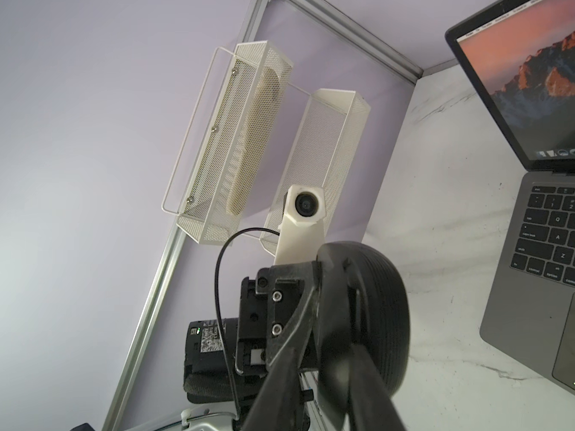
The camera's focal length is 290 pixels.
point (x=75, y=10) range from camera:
51.9 cm.
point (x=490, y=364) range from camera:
33.9 cm.
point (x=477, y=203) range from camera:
40.7 cm.
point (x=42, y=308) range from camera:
60.2 cm.
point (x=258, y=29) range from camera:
57.8 cm.
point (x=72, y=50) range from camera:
53.0 cm.
